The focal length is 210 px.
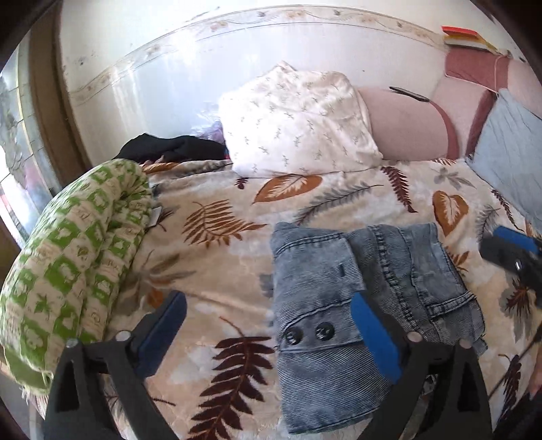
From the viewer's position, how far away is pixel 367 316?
8.7 centimetres

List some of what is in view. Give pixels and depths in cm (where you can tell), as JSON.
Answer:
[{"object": "folded pants", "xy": [336, 287]}, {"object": "white pillow", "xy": [298, 125], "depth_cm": 41.4}, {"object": "leaf-patterned blanket", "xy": [216, 257], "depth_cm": 29.8}, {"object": "green-and-white rolled quilt", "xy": [74, 271]}]

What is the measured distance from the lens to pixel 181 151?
50.1 centimetres

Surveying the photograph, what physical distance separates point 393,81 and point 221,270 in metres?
0.95

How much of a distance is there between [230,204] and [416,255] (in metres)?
0.34

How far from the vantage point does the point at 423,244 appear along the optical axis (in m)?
0.20

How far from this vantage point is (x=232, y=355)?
0.610 ft

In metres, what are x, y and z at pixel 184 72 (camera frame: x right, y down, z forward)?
(-0.327, -0.630, 0.586)

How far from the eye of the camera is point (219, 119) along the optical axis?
0.55 meters

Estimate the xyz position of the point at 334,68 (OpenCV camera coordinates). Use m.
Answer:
(0.255, -0.628, 0.577)

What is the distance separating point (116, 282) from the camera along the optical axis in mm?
245

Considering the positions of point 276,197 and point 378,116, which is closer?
point 276,197

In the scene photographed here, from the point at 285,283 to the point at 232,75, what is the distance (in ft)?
2.55

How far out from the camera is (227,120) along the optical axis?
463mm

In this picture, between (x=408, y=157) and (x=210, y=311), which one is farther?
(x=408, y=157)

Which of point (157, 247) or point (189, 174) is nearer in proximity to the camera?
point (157, 247)

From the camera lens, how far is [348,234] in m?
0.22

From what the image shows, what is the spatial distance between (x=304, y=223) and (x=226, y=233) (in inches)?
5.11
